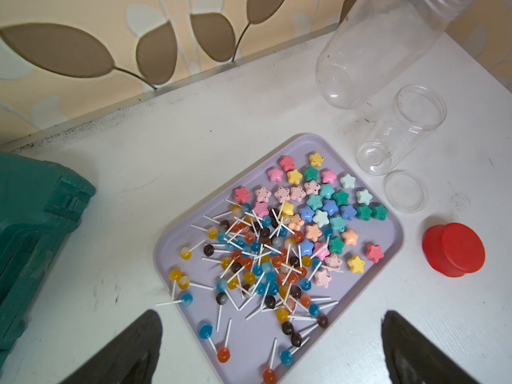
claw alignment to the lilac tray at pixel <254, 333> = 0.023 m to the left, 0.177 m down.
the translucent lid at pixel <406, 190> from gripper fingertips = 0.349 m.
approach-axis distance from fingertips to the red lid at pixel <461, 244> = 0.182 m.
gripper approach distance the lilac tray = 0.111 m.
